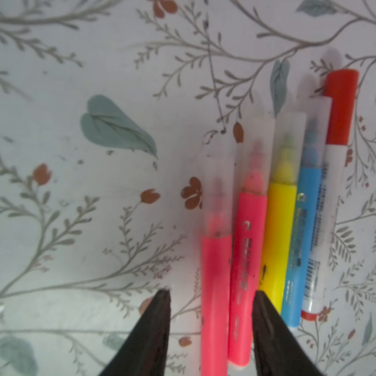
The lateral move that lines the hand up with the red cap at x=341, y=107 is 7.3 cm right.
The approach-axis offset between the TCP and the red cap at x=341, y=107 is 5.9 cm.
